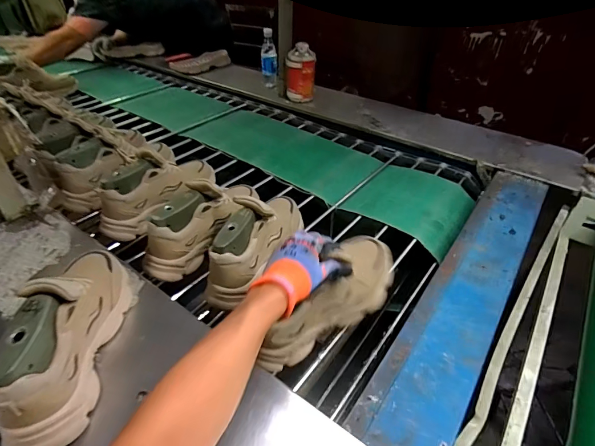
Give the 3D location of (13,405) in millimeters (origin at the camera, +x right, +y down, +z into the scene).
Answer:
(-300, 193, 381)

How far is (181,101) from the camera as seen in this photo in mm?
1391

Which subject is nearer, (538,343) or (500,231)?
(538,343)

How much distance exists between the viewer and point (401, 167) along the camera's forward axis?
1051mm

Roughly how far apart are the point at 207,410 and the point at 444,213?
746 millimetres

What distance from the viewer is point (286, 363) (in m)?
0.563

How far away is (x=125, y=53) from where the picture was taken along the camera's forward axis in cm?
177.1

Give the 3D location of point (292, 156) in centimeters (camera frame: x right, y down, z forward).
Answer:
(-1.4, -20.6, 110.8)

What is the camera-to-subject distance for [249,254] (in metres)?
0.636

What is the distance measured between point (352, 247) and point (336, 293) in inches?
4.02

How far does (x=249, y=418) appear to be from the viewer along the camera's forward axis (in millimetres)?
466

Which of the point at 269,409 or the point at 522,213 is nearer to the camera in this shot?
the point at 269,409

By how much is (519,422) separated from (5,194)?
1.083 meters

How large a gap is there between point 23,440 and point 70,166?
0.571m

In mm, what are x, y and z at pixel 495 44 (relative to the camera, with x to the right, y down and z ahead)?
(1189, -1076, 2153)

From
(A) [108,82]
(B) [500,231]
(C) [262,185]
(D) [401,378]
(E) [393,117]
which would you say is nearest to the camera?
(D) [401,378]

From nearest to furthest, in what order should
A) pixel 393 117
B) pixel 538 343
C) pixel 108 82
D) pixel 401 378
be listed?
pixel 401 378 → pixel 538 343 → pixel 393 117 → pixel 108 82

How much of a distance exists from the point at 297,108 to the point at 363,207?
2.026ft

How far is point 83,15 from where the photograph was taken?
4.873 ft

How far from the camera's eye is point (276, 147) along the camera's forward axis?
114.1 centimetres

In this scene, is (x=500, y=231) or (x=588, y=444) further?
(x=500, y=231)

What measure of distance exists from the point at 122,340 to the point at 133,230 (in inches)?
10.87

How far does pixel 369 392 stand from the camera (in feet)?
1.661
